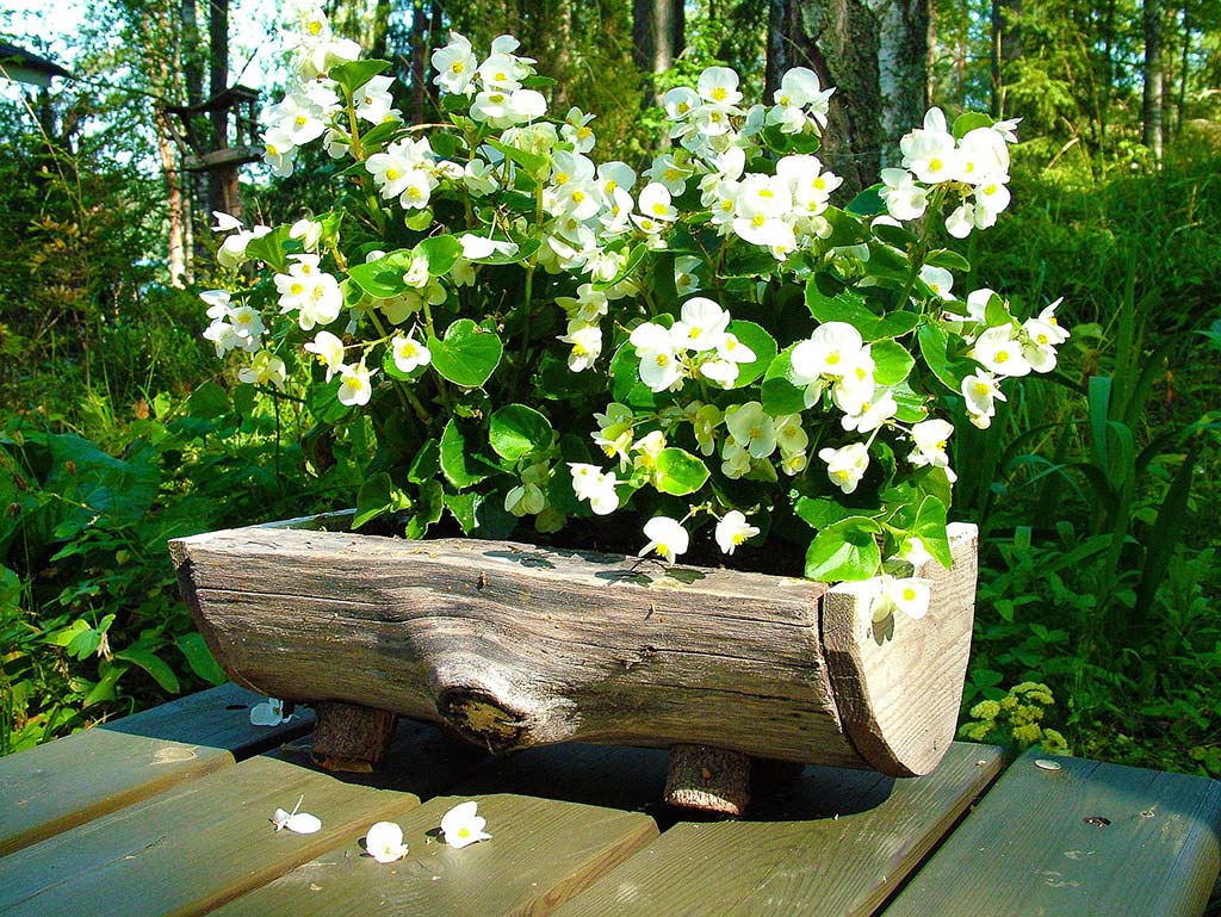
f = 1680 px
(1) What's the distance between the log end cut seen at (905, 665) and the hollowed log planter seen at (578, 649)?
Solution: ~183 mm
(2) need distance the wooden leg seen at (352, 736) to the surface at (867, 593)
Solution: Approximately 363 mm.
(3) What depth would a depth sensor at the camera report for the log end cut seen at (905, 665)?
Solution: Roughly 941 mm.
(4) Can you measure the surface at (897, 243) to the surface at (496, 667)?
Solution: Just about 337 mm.
(5) Tell me the distance from the camera to the surface at (897, 243).
Solution: 974 mm.
(6) Depth to the wooden leg seen at (352, 736), please.
Solution: Estimated at 1066 mm.
(7) Estimate how far from the lens the hollowed log planter is.
Solution: About 956 mm from the camera.
